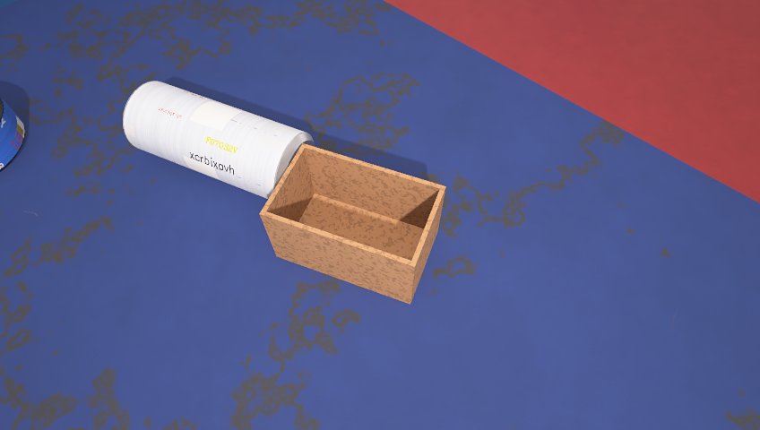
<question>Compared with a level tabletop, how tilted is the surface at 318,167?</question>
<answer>90°</answer>
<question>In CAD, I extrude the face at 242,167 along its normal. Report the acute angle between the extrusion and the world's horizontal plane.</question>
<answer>34°</answer>
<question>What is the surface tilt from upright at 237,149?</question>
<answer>56°</answer>
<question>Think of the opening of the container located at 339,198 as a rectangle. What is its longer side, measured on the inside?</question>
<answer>9 centimetres</answer>
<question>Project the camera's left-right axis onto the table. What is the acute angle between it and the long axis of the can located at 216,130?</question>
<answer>24°</answer>
